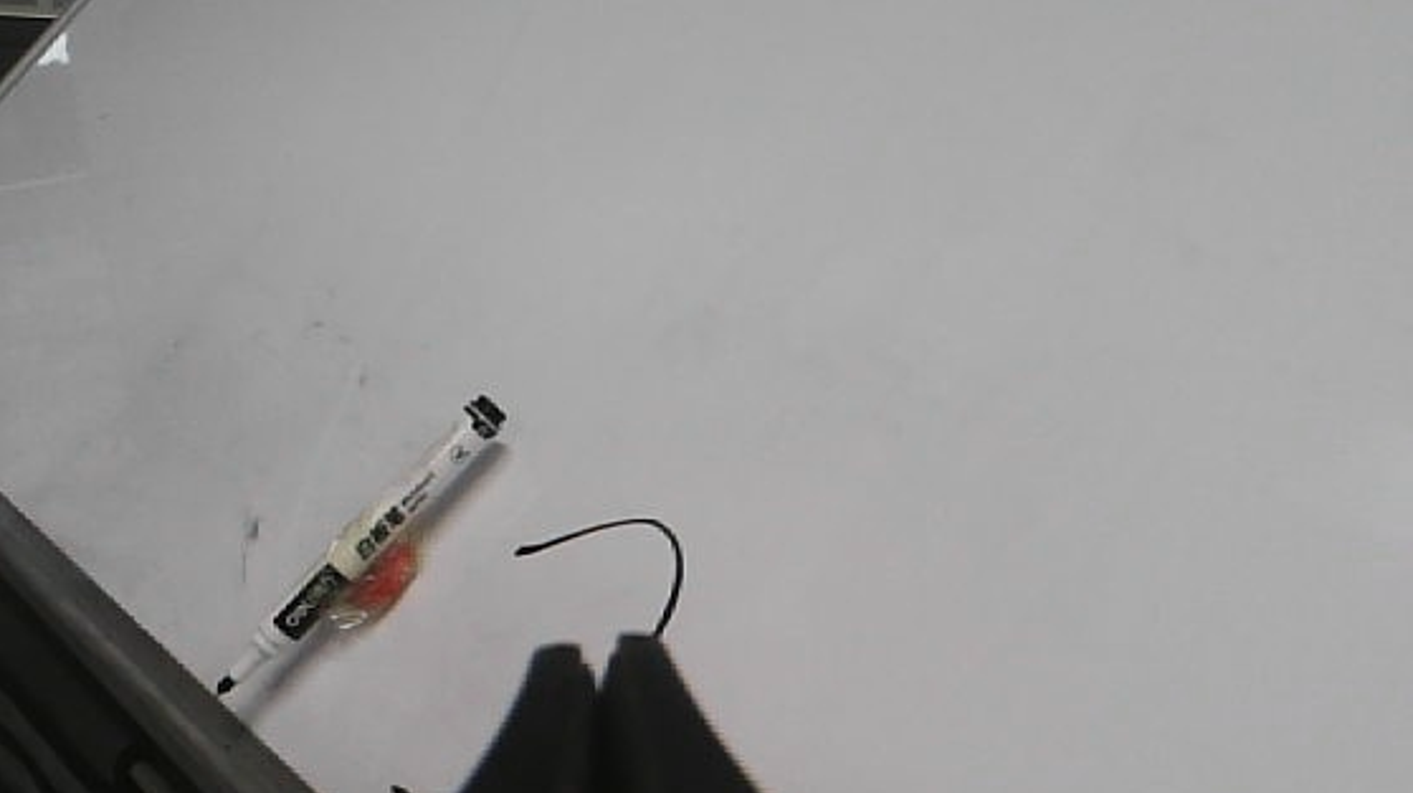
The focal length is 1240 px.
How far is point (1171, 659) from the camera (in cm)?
30.0
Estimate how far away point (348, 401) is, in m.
0.510
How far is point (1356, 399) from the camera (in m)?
0.311
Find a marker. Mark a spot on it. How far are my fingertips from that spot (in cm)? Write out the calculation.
Where the fingertips would meet: at (619, 731), depth ≈ 11.7 cm
Marker: at (391, 515), depth ≈ 43.1 cm
Forward = object depth - fingertip depth = 43.1 - 11.7 = 31.4 cm
Right of the fingertips ≈ -7.8 cm
Down from the fingertips ≈ 1.0 cm
Distance = √(forward² + right² + down²) = √(31.4² + (-7.8)² + 1.0²) = 32.4 cm
